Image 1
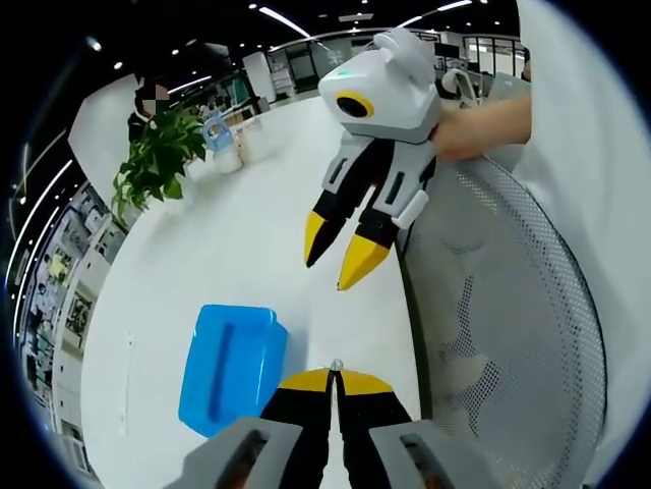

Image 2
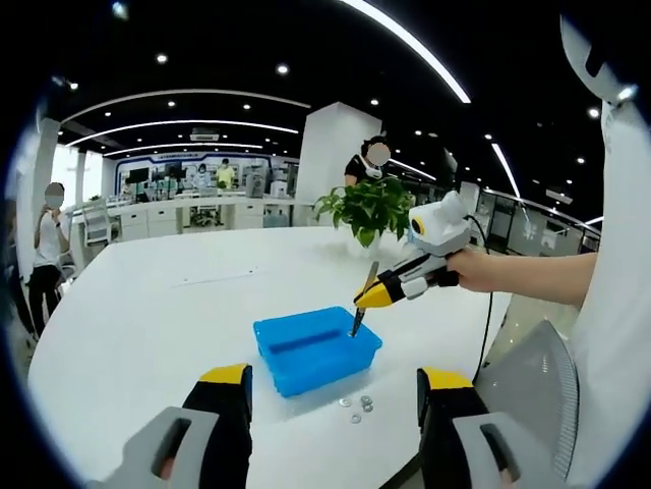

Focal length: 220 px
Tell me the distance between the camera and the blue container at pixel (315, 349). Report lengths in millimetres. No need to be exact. 340 mm
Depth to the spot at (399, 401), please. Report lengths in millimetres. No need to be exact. 253 mm
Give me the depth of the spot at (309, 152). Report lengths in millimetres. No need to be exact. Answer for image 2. 3166 mm
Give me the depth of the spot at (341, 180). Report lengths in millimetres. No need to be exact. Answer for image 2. 2981 mm
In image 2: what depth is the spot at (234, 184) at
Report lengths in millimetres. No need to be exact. 4434 mm
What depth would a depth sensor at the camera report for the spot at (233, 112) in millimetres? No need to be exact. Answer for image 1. 1258 mm
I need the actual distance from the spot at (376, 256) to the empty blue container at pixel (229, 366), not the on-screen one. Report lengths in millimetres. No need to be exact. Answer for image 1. 246 mm
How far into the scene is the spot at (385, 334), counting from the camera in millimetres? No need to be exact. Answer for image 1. 235 mm
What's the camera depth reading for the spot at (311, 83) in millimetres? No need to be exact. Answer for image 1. 3942 mm
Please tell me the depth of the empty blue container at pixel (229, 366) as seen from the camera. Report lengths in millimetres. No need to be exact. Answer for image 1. 242 mm
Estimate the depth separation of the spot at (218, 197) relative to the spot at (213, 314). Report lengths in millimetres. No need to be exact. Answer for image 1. 280 mm
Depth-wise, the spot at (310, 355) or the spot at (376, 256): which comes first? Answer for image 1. the spot at (376, 256)
